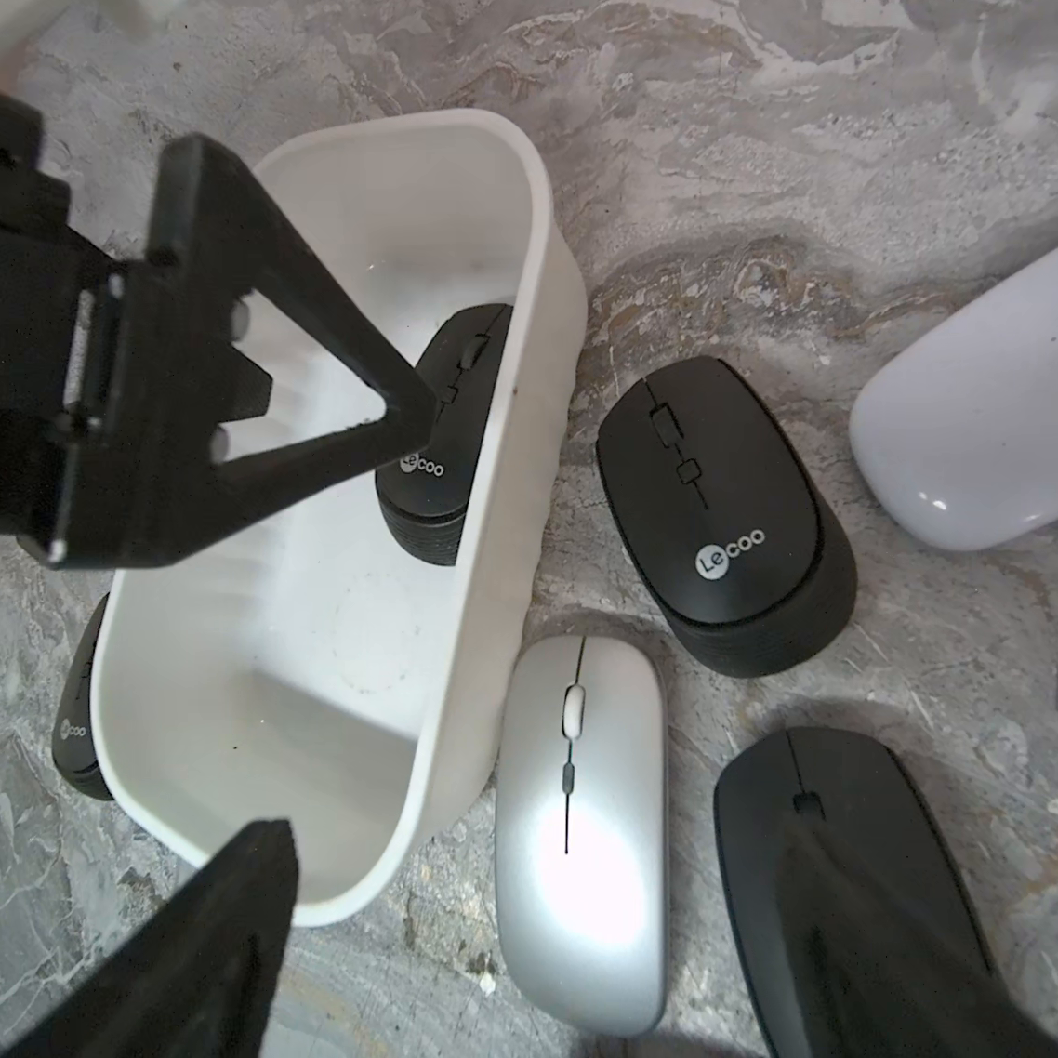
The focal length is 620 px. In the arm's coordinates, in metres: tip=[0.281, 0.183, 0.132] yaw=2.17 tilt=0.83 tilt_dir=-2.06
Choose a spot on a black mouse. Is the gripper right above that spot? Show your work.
Black mouse: pixel (738, 548)
Going straight down, the gripper lands at: (712, 755)
Error right in the image ≈ 0.017 m
Error up in the image ≈ 0.056 m
Image right, in the arm's axes = (cos(yaw), sin(yaw)) = (cos(2.17), sin(2.17)) = (-0.564, 0.826)
Image up, in the arm's axes = (-sin(yaw), cos(yaw)) = (-0.826, -0.564)
Move = error right × image right + error up × image up = 0.017 × (-0.564, 0.826) + 0.056 × (-0.826, -0.564) = (-0.056, -0.018) m
Target = tip + move = (0.281, 0.183) + (-0.056, -0.018) = (0.225, 0.165) m
Distance to move = √((-0.056)² + (-0.018)²) = 0.059 m
Lined up (within 0.02 m)? 0.059 ≥ 0.02, so no
